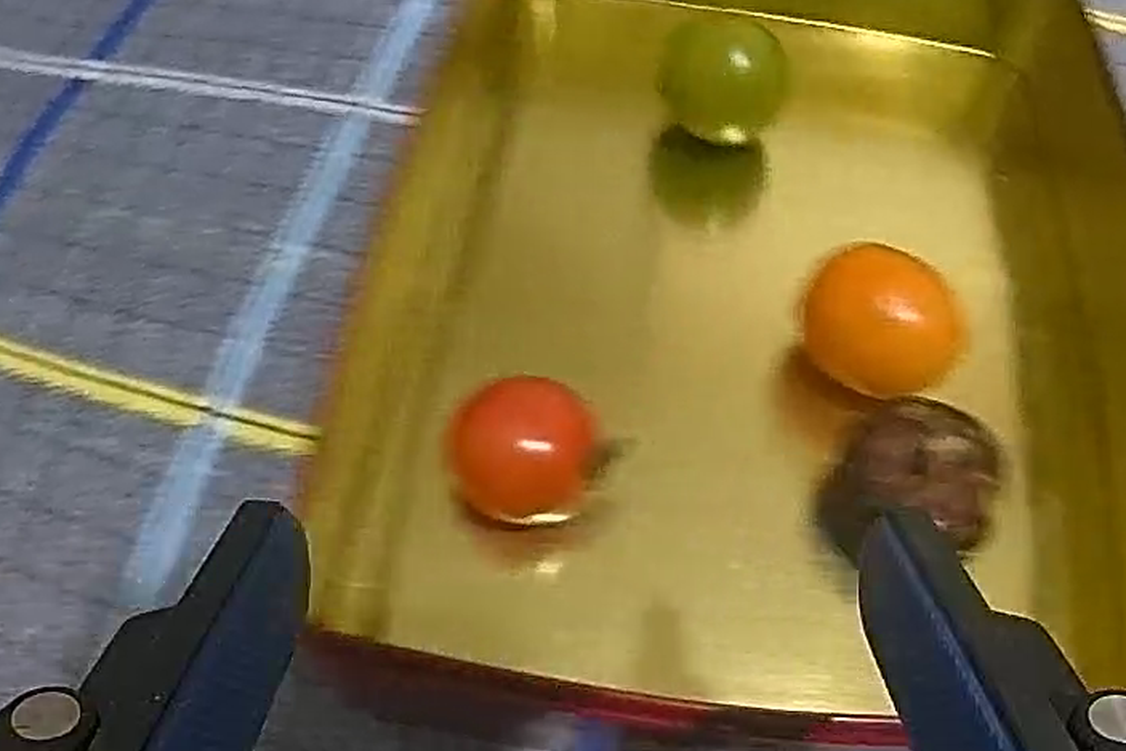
Farther one, the orange near (881, 325) or the green fruit near (721, 72)?

I'd go with the green fruit.

What's the minimum gripper opening that fits around the red tomato near (526, 442), in cm?

3.2 centimetres wide.

I'm wondering whether the green fruit near (721, 72) is less wide than 1.6 centimetres. Write 1 for yes and 0 for no.

0

So how far away from us is the red tomato near (526, 442) in this picture, in cm?

Close to 19.2 centimetres.

